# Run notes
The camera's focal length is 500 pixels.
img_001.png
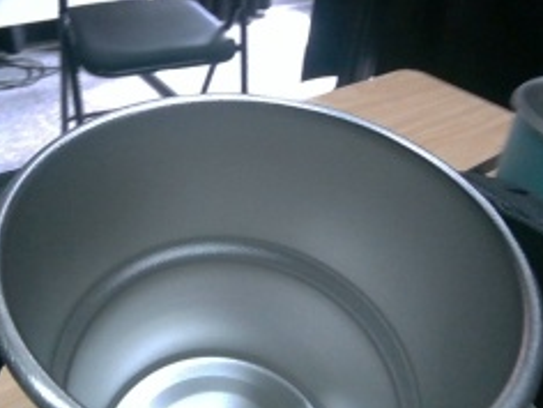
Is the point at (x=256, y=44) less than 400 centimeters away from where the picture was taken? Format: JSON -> {"value": true}
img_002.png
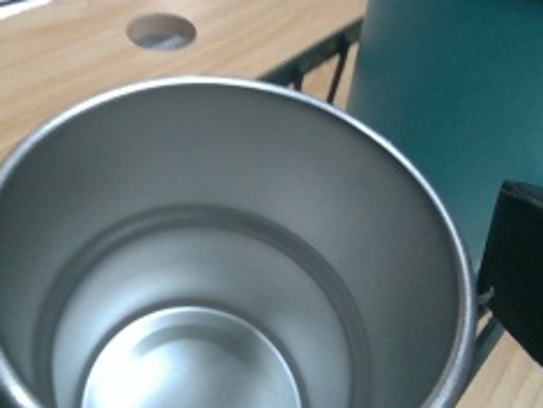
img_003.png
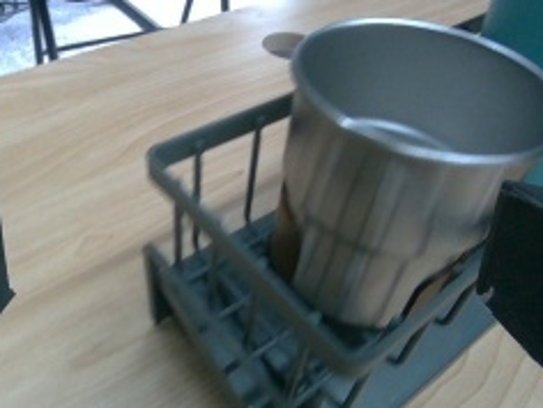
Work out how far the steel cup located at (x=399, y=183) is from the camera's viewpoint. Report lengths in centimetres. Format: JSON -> {"value_cm": 13.5}
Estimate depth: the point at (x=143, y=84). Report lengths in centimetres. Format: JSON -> {"value_cm": 36.9}
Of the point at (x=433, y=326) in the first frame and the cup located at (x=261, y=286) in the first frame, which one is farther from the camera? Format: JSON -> {"value": "cup located at (x=261, y=286) in the first frame"}
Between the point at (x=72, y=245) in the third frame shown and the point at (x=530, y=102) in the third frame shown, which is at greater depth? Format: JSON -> {"value": "point at (x=72, y=245) in the third frame shown"}
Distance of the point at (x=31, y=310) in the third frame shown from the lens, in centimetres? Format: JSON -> {"value_cm": 22.4}
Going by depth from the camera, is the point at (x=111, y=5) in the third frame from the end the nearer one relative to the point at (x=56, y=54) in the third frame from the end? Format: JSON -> {"value": true}
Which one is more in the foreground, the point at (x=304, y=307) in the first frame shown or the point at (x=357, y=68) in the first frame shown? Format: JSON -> {"value": "point at (x=304, y=307) in the first frame shown"}
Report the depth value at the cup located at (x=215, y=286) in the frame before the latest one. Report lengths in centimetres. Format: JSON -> {"value_cm": 11.5}
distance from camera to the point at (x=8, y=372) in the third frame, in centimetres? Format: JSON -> {"value_cm": 20.2}
